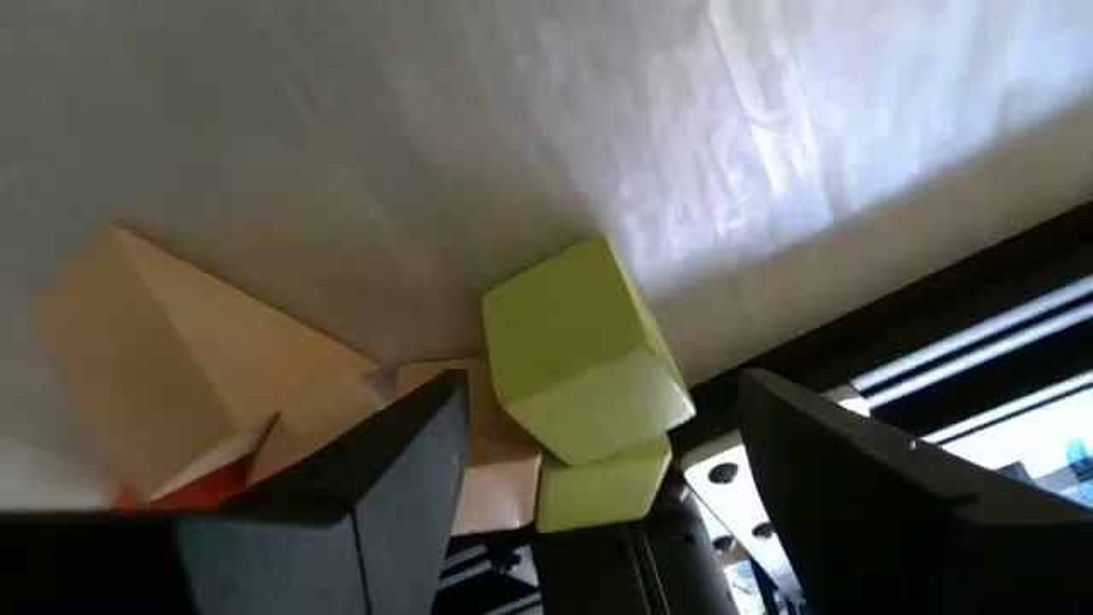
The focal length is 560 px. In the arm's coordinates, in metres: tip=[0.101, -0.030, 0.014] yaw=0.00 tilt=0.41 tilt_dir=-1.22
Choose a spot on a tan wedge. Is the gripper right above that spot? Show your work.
Tan wedge: at (180, 349)
Where the gripper would land: (596, 400)
Error right in the image ≈ -0.075 m
Error up in the image ≈ 0.014 m
Image right, in the arm's axes = (cos(yaw), sin(yaw)) = (cos(0.00), sin(0.00)) = (1.000, 0.000)
Image up, in the arm's axes = (-sin(yaw), cos(yaw)) = (0.000, 1.000)
Move = error right · image right + error up · image up = -0.075 · (1.000, 0.000) + 0.014 · (0.000, 1.000) = (-0.075, 0.014) m
Goal = tip + move = (0.101, -0.030) + (-0.075, 0.014) = (0.026, -0.016) m
Distance to move = √((-0.075)² + 0.014²) = 0.076 m
Lined up (within 0.02 m)? 0.076 ≥ 0.02, so no
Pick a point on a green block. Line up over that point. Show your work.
Green block: at (581, 363)
Where the gripper would land: (596, 400)
Error right in the image ≈ -0.004 m
Error up in the image ≈ 0.012 m
Image right, in the arm's axes = (cos(yaw), sin(yaw)) = (cos(0.00), sin(0.00)) = (1.000, 0.000)
Image up, in the arm's axes = (-sin(yaw), cos(yaw)) = (0.000, 1.000)
Move = error right · image right + error up · image up = -0.004 · (1.000, 0.000) + 0.012 · (0.000, 1.000) = (-0.004, 0.012) m
Goal = tip + move = (0.101, -0.030) + (-0.004, 0.012) = (0.097, -0.018) m
Distance to move = √((-0.004)² + 0.012²) = 0.013 m
Lined up before the move (within 0.02 m)? 0.013 < 0.02, so yes
